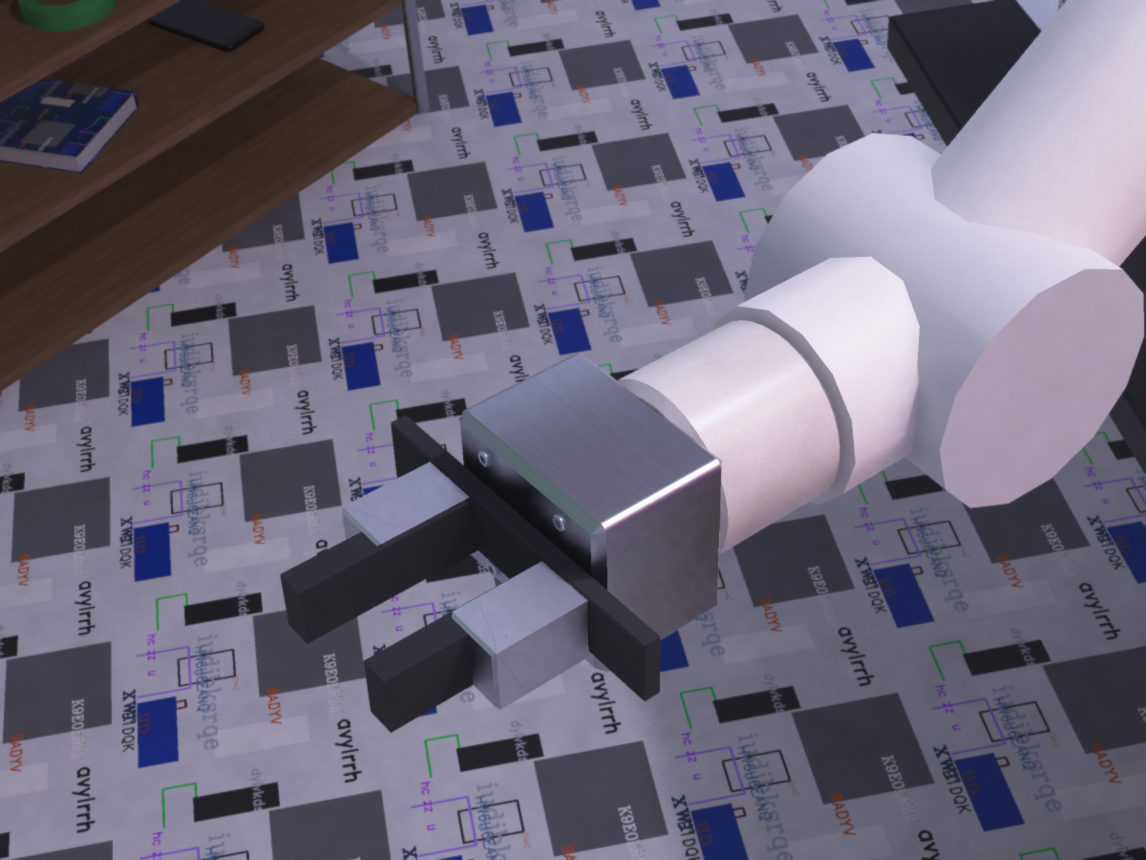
Camera-to-surface at [21, 749] range, in feet?
5.8 feet or so.
checking depth order, the surface at [995, 227] or the surface at [893, 469] nearer the camera?
Looks like the surface at [995, 227].
What is the Euclidean distance between the surface at [87, 759] and the surface at [250, 374], in feet?
It's about 1.8 feet.
Q: distance between the surface at [995, 227] and the surface at [1032, 482], in feet?
That's roughly 0.3 feet.
What is the distance between the camera and the surface at [1054, 193], in feet?
About 1.9 feet from the camera.
